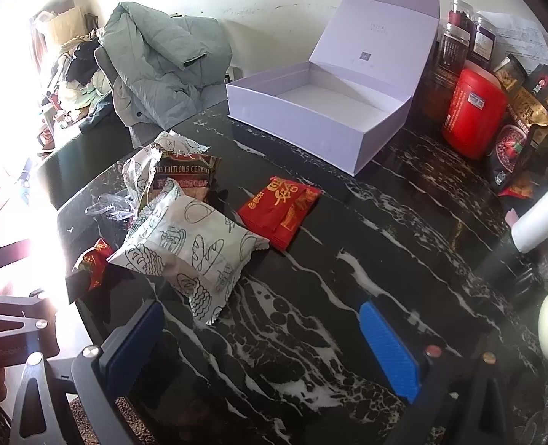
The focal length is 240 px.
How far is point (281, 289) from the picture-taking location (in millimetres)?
180

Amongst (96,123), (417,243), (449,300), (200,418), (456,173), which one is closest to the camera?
(200,418)

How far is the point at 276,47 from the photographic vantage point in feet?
2.161

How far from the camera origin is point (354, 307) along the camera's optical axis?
170 mm

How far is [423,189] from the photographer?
25.2 cm

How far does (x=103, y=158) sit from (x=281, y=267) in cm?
102.1

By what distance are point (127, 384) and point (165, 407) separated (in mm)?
102

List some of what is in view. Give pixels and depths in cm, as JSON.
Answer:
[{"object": "dark cereal bag", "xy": [183, 174], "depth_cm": 19.5}]

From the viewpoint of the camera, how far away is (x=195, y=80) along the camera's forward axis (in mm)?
745

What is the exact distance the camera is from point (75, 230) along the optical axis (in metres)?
0.218

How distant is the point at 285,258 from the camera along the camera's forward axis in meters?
0.198

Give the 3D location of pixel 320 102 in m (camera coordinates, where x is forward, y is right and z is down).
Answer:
(0.379, 0.085, -0.218)

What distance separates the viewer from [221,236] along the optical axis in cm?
16.4

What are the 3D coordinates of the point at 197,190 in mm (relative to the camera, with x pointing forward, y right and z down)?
(198, -67, -29)

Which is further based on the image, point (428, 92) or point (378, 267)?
point (428, 92)

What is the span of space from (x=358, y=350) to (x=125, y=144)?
3.649 ft

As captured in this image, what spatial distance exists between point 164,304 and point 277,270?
0.100 meters

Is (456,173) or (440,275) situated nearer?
(440,275)
